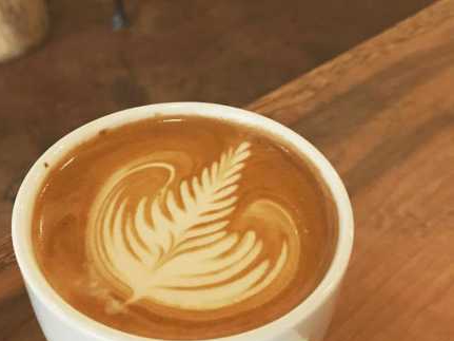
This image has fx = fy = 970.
Question: I'm about to grab the espresso drink near x=184, y=228. How wide is it? (Unit: cm) A rough figure will do. Tell me briefly.
Answer: Probably around 9 centimetres.

Question: What distance is the espresso drink near x=184, y=228 from the camera at? (Unit: cm) A rough figure will do. Tell me briefly.
Answer: About 29 centimetres.

